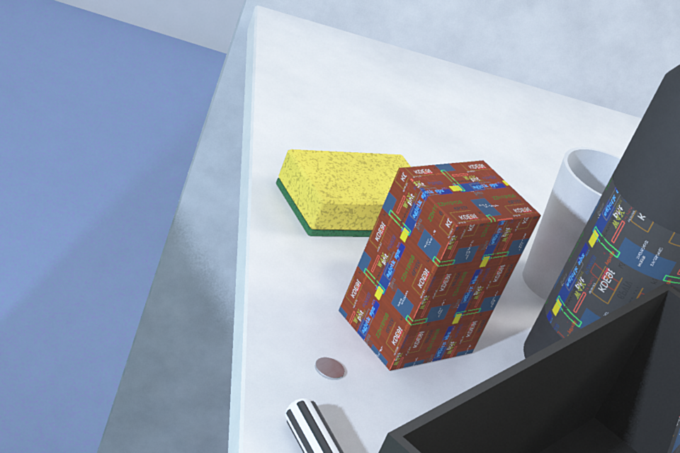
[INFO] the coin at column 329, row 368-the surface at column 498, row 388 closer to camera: the surface at column 498, row 388
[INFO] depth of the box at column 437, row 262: 878mm
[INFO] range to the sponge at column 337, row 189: 1033mm
